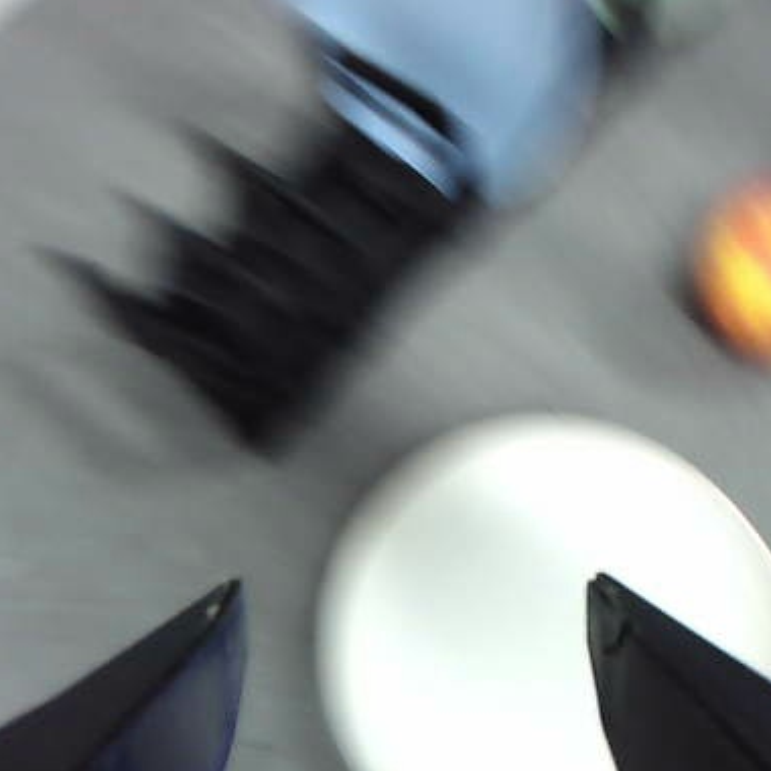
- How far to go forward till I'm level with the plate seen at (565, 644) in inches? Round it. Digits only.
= 10
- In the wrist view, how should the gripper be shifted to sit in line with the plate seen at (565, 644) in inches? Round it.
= 3 to the right, 7 down
